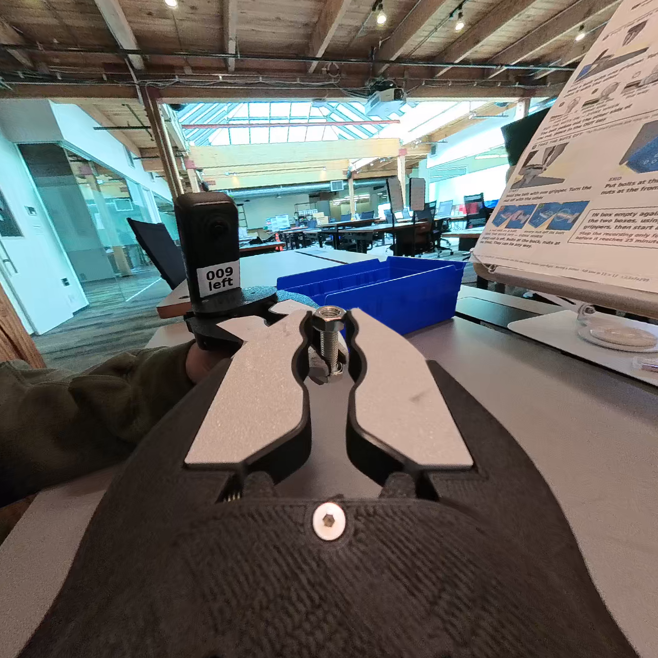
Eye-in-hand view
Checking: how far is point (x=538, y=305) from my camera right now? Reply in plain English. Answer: Seen from the camera, point (x=538, y=305) lies at a depth of 54 centimeters.
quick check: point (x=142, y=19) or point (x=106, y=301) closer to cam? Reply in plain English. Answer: Of point (x=142, y=19) and point (x=106, y=301), the lower depth value goes to point (x=142, y=19).
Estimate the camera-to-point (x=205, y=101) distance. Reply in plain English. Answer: Point (x=205, y=101) appears at a camera distance of 424 centimeters.
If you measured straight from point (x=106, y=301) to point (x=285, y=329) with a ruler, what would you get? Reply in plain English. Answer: distance from point (x=106, y=301) to point (x=285, y=329) is roughly 620 centimeters
